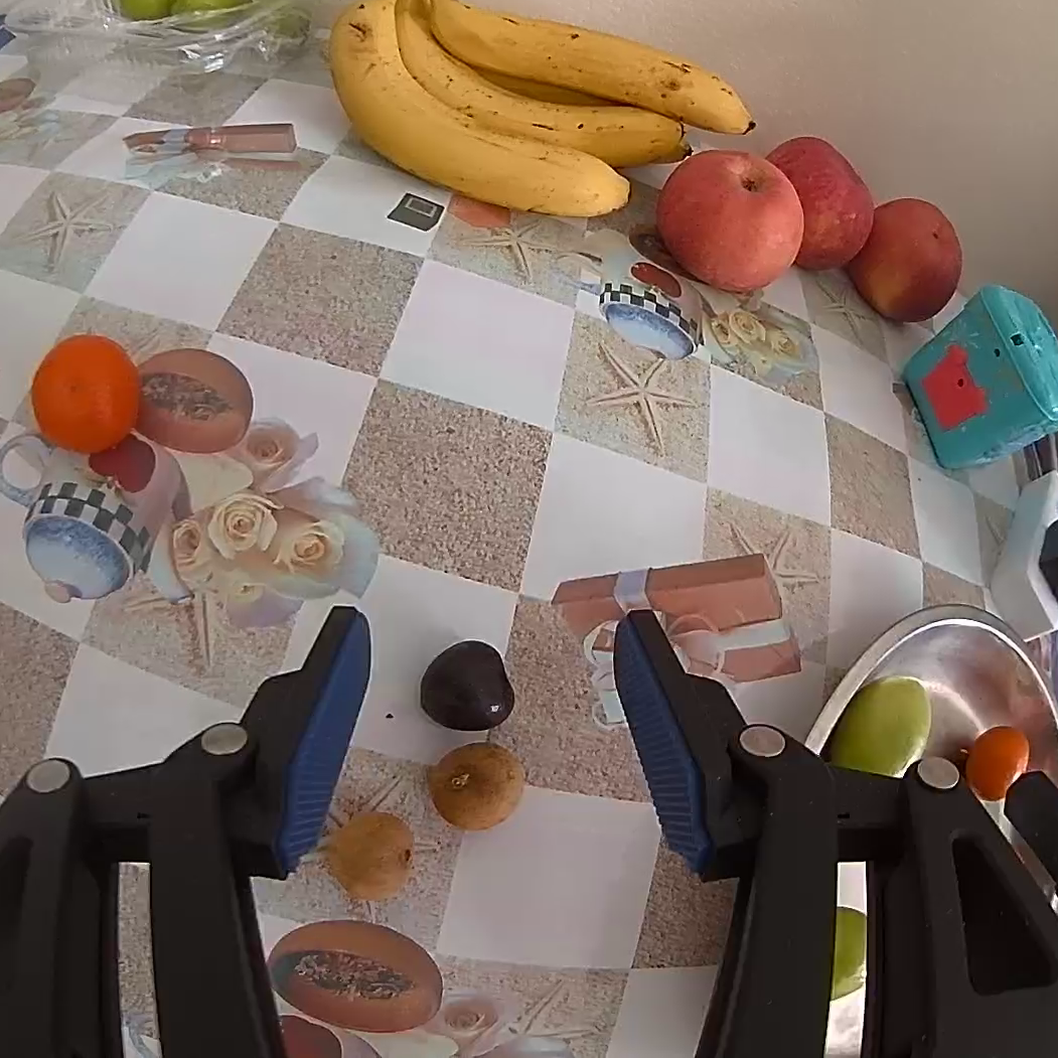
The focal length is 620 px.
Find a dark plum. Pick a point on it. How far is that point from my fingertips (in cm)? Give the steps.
Where the fingertips would meet: at (485, 619), depth: about 13.1 cm
Dark plum: at (466, 687), depth: about 16.5 cm
Forward = object depth - fingertip depth = 16.5 - 13.1 = 3.4 cm
Right of the fingertips: about -0.5 cm
Down from the fingertips: about 2.9 cm
Straight-line distance = sqrt(forward^2 + right^2 + down^2) = sqrt(3.4^2 + (-0.5)^2 + 2.9^2) = 4.5 cm
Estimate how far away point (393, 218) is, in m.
0.252
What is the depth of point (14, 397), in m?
0.182
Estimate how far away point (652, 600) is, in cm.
20.5
